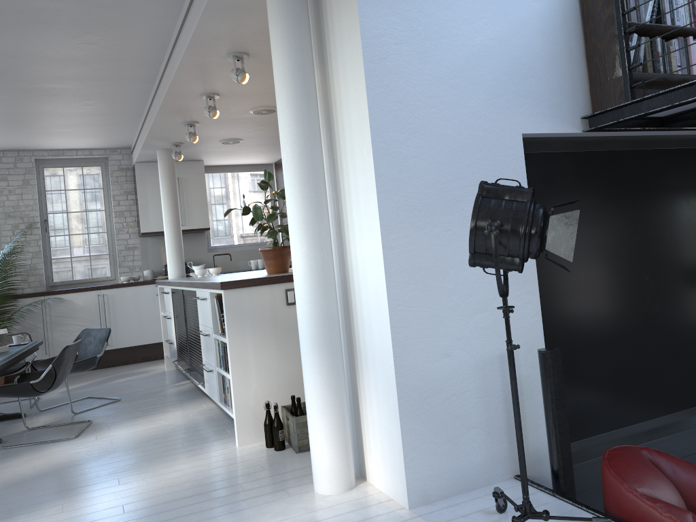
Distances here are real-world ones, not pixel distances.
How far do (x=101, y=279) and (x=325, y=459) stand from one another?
7072 millimetres

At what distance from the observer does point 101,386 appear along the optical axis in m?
7.32

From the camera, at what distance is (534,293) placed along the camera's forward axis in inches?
135

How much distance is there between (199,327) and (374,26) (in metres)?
3.34

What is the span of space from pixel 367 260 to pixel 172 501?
1788mm

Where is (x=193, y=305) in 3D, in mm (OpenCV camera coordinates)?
(-1477, 656, 5754)

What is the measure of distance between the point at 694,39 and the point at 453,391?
2790 mm

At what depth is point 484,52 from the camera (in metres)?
3.40

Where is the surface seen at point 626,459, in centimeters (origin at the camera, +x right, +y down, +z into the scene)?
(137, 110, 296)

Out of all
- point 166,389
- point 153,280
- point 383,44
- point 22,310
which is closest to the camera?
point 383,44

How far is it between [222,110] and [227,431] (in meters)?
3.46

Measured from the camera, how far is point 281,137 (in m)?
3.43

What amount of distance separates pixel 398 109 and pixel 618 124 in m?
1.34

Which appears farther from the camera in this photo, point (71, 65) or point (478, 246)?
point (71, 65)

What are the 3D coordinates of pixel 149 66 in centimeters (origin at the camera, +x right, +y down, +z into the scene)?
(-193, -165, 586)

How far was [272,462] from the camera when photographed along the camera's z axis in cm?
394

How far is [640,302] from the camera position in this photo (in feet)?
12.9

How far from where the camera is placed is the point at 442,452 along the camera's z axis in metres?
3.12

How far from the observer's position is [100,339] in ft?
21.2

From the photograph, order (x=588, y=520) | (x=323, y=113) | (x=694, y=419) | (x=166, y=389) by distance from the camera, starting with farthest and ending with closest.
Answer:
(x=166, y=389) → (x=694, y=419) → (x=323, y=113) → (x=588, y=520)

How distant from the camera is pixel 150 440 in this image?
4.74 meters

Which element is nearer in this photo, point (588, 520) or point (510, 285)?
point (588, 520)

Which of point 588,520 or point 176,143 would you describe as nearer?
point 588,520
